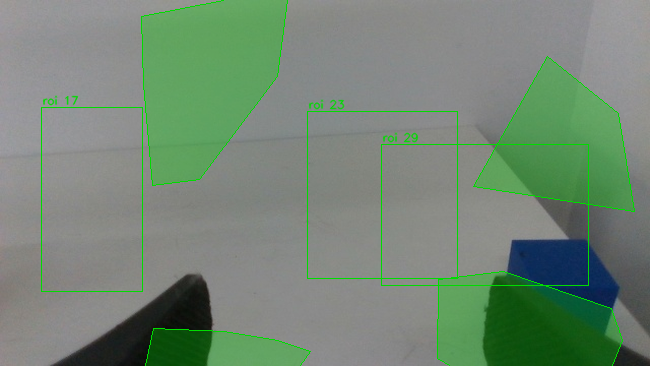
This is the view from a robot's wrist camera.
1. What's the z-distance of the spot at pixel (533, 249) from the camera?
308 mm.
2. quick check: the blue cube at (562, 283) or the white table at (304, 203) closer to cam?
The blue cube.
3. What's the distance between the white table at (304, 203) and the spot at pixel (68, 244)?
237 mm.
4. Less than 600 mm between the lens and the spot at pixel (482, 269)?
Yes.
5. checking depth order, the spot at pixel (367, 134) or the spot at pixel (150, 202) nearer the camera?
The spot at pixel (150, 202).
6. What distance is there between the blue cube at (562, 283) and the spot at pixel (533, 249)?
34 mm.
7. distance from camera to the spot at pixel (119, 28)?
580 mm.
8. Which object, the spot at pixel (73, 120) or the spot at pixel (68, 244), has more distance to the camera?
The spot at pixel (73, 120).
